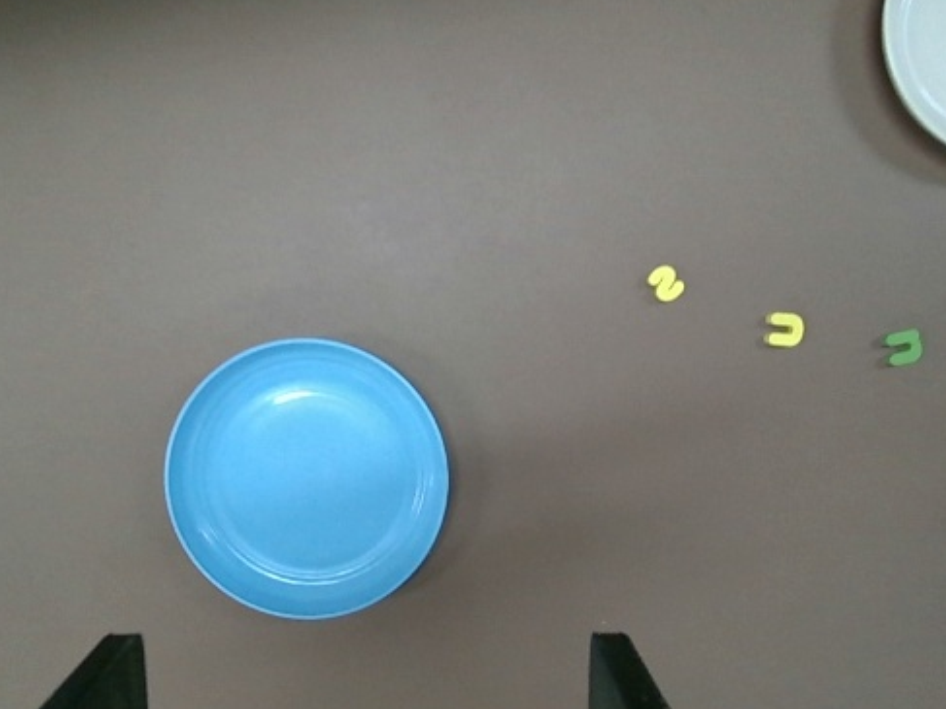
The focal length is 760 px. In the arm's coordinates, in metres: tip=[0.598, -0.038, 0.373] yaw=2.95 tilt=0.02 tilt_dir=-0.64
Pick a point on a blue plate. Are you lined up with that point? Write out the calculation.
Blue plate: pixel (305, 457)
Going straight down, the gripper lands at: (415, 412)
Error right in the picture ~ -0.078 m
Error up in the picture ~ -0.032 m
Picture right, in the arm's axes = (cos(yaw), sin(yaw)) = (cos(2.95), sin(2.95)) = (-0.982, 0.190)
Picture up, in the arm's axes = (-sin(yaw), cos(yaw)) = (-0.190, -0.982)
Move = error right * picture right + error up * picture up = -0.078 * (-0.982, 0.190) + (-0.032) * (-0.190, -0.982) = (0.083, 0.017) m
Target = tip + move = (0.598, -0.038) + (0.083, 0.017) = (0.681, -0.021) m
Length of the move = sqrt(0.083**2 + 0.017**2) = 0.085 m
Lined up (within 0.02 m)? 0.085 >= 0.02, so no
